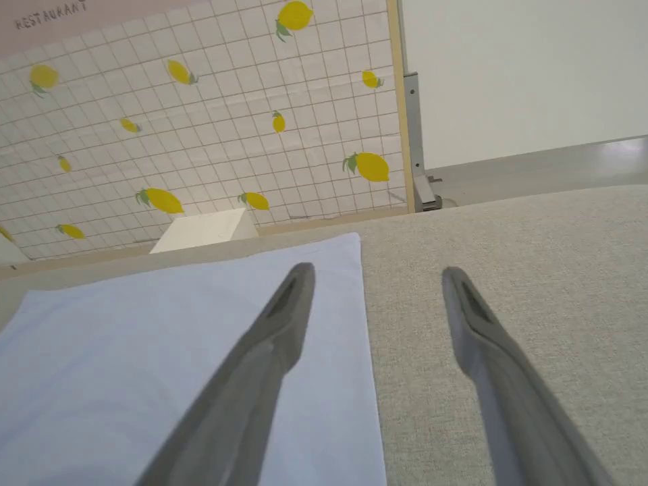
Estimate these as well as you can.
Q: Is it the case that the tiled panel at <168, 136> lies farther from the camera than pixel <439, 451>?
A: Yes
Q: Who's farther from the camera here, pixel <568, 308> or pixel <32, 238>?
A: Pixel <32, 238>
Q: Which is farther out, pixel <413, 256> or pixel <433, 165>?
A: Pixel <433, 165>
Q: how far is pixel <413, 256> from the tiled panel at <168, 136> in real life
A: 77.0 cm
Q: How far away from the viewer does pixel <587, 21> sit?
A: 76.1 cm
